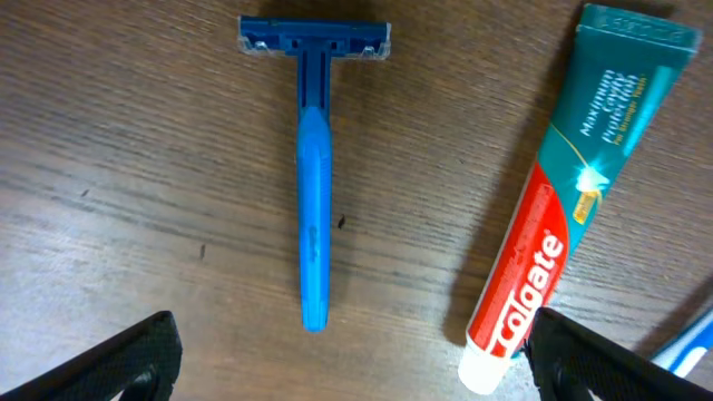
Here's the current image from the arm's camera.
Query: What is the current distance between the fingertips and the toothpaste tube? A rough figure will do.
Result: It measures 12 centimeters.
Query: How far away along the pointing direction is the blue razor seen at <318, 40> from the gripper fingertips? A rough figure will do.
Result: Looks like 4 centimeters.
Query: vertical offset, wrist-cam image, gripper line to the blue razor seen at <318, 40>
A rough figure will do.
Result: Should be 7 centimeters up.
